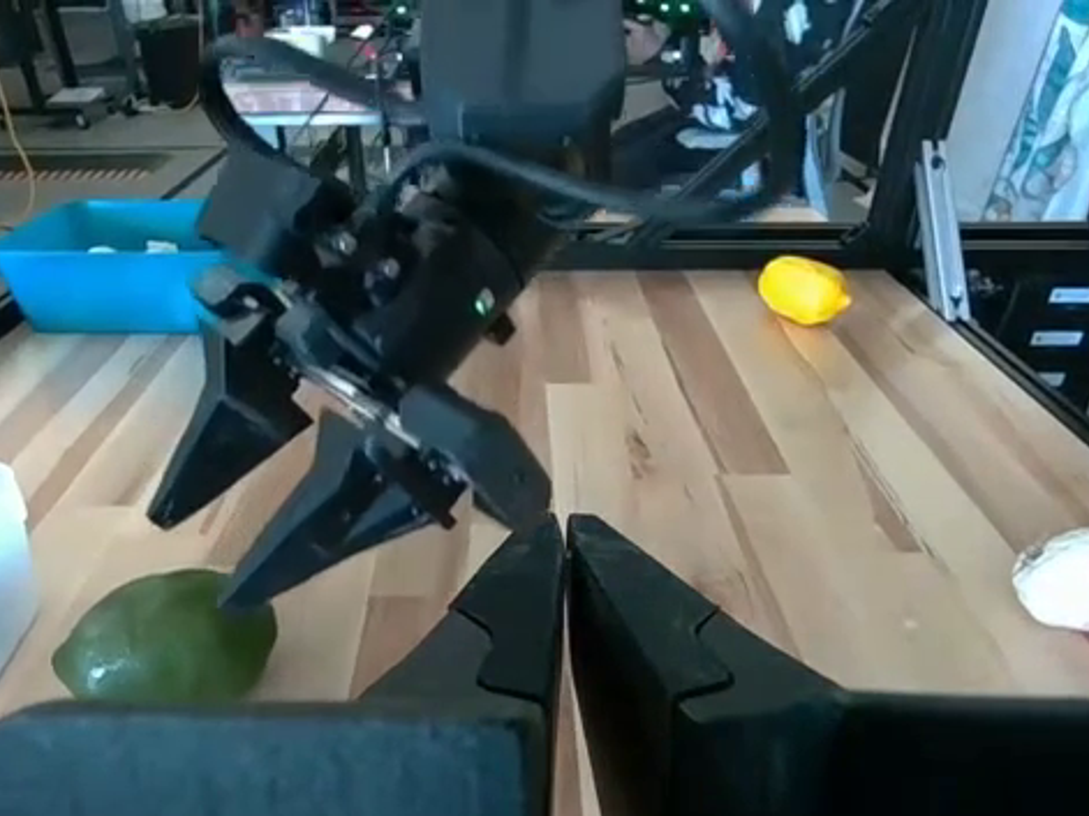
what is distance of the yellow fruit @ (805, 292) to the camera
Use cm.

53.9 cm

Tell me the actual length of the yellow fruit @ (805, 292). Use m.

0.065 m

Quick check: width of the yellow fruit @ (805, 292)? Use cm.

4.3 cm

